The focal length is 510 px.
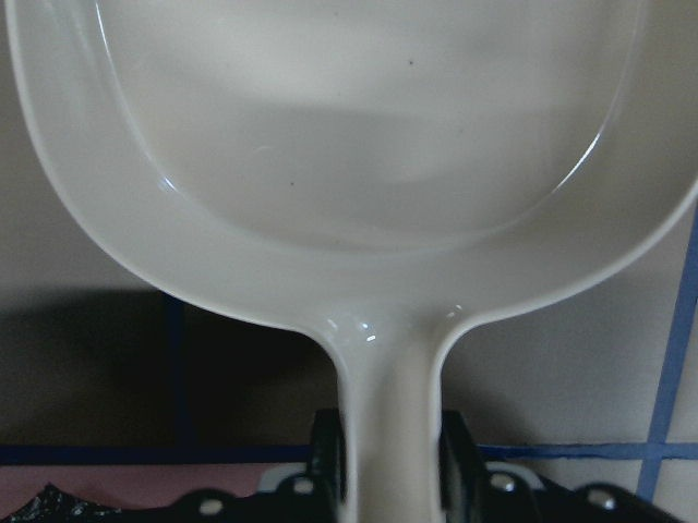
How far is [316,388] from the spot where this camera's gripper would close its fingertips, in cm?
9.2

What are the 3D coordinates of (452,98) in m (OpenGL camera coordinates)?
(0.042, 0.067, -0.210)

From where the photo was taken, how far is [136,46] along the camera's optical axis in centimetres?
19.9

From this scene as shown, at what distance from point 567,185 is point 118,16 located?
19.2cm

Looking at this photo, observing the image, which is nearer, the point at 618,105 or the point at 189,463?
the point at 618,105

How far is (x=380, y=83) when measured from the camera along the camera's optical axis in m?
0.207

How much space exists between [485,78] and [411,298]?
10.0 centimetres

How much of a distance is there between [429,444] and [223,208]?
128 mm

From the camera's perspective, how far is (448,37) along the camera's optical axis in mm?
202

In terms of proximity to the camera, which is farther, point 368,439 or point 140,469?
point 140,469

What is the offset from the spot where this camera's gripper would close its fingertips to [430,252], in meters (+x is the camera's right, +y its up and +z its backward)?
(0.022, 0.062, -0.056)

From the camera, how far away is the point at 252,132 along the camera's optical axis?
0.697 feet

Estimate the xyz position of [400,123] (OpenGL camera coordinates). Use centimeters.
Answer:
(2.1, 5.7, -21.1)

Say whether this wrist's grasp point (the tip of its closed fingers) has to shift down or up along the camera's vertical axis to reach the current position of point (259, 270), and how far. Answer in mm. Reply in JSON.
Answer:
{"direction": "up", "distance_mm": 54}

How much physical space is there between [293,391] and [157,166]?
12.1cm

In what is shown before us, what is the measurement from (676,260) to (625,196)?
7.2 centimetres

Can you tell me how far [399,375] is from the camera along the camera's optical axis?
161 millimetres

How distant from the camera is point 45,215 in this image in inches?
8.72

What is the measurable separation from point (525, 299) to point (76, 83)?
181 mm

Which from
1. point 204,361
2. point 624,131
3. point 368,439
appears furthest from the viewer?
point 204,361

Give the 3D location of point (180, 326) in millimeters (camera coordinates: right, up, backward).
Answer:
(-80, -30, -237)

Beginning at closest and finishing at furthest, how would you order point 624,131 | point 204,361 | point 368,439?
point 368,439 < point 624,131 < point 204,361

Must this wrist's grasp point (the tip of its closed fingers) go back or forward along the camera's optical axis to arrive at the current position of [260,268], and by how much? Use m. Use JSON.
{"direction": "forward", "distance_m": 0.033}

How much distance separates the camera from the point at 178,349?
0.787 ft

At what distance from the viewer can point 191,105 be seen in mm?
208

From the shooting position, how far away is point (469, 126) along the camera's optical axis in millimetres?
212

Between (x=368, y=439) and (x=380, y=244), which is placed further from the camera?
(x=380, y=244)
